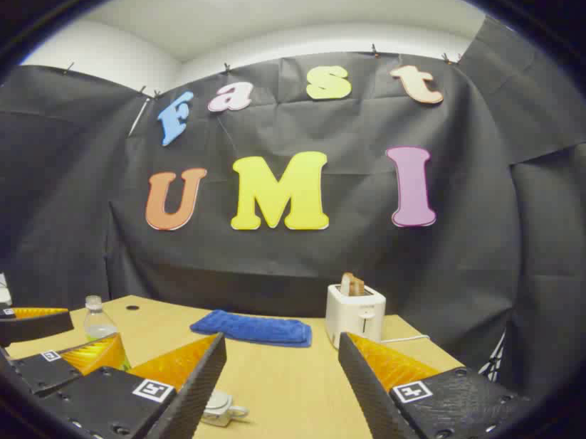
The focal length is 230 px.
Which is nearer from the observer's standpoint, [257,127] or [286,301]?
[286,301]

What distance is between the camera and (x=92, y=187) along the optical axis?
90.9 centimetres

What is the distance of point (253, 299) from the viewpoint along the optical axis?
2.603ft

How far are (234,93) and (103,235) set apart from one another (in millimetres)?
1124

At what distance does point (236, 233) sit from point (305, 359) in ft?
1.84

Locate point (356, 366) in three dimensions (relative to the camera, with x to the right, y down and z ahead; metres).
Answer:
(0.035, 0.088, 0.095)

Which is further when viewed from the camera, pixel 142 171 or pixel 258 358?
pixel 142 171

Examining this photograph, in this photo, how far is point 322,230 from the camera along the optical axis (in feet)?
2.55

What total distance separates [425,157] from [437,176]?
0.08 metres

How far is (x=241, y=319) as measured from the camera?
2.271ft

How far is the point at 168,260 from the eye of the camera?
34.69 inches

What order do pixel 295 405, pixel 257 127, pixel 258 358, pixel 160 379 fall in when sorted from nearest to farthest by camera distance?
pixel 160 379, pixel 295 405, pixel 258 358, pixel 257 127

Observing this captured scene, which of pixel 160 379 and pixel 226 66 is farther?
pixel 226 66

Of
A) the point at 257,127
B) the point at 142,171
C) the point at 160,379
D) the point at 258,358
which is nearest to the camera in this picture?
the point at 160,379

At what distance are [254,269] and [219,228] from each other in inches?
9.06

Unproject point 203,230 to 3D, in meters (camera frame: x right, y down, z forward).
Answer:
(-0.362, 0.049, 0.879)

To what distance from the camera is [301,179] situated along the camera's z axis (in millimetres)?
827

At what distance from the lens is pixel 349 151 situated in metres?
0.80

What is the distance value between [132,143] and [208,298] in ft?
3.85

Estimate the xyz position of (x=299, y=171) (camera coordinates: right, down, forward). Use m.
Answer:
(0.024, -0.204, 0.834)

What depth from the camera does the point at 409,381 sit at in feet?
0.22

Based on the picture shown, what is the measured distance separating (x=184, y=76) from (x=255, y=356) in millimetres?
1940

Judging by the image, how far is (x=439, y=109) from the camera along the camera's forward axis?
69.2cm
